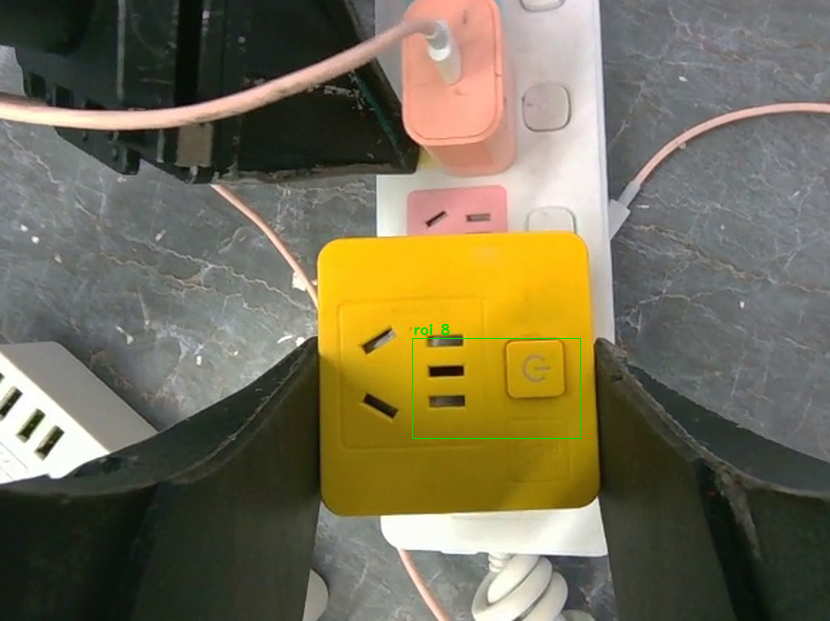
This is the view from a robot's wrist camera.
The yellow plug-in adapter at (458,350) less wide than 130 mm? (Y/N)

Y

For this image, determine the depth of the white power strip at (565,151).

It's about 204 mm away.

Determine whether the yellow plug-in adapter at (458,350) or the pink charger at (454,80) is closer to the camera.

Pretty sure it's the yellow plug-in adapter.

